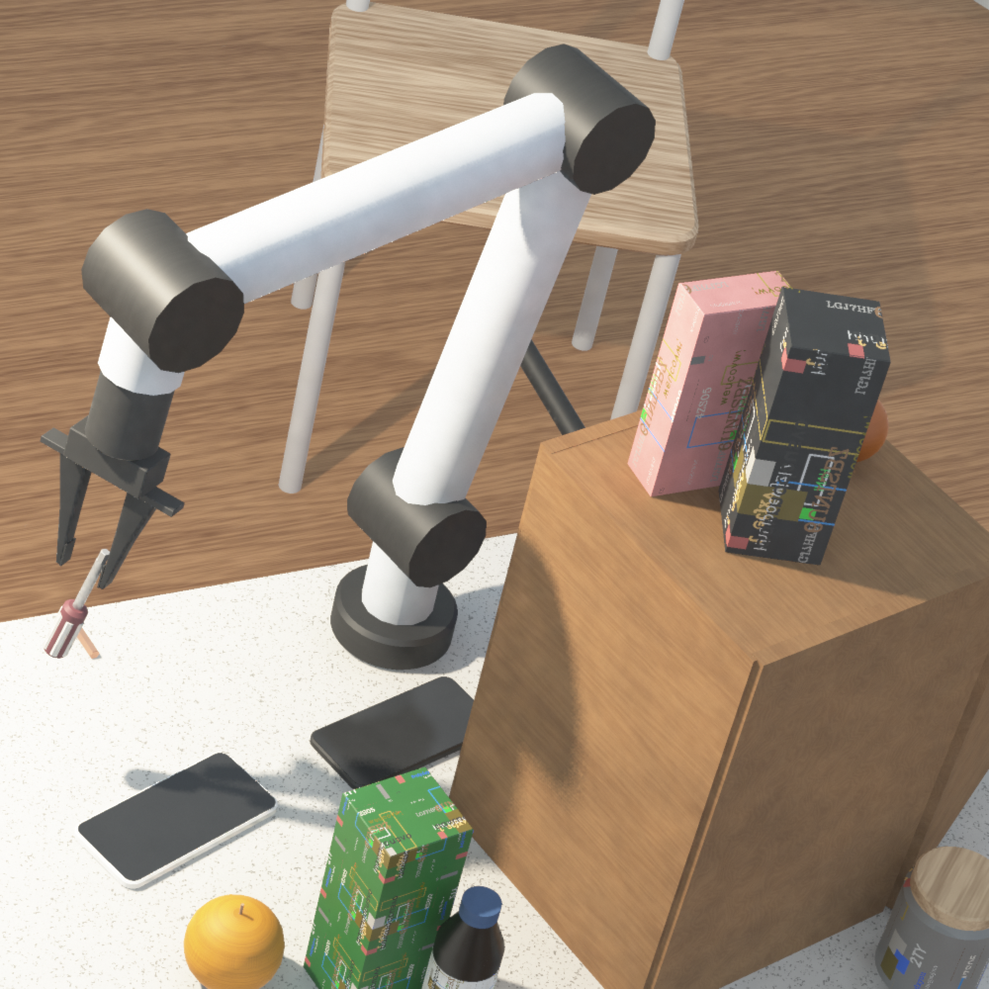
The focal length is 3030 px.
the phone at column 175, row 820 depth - 2.41 meters
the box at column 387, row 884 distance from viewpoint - 2.19 meters
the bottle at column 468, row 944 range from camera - 2.22 meters
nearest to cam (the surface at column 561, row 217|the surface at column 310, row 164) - the surface at column 561, row 217
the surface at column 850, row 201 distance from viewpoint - 4.47 meters
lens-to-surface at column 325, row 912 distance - 2.27 meters
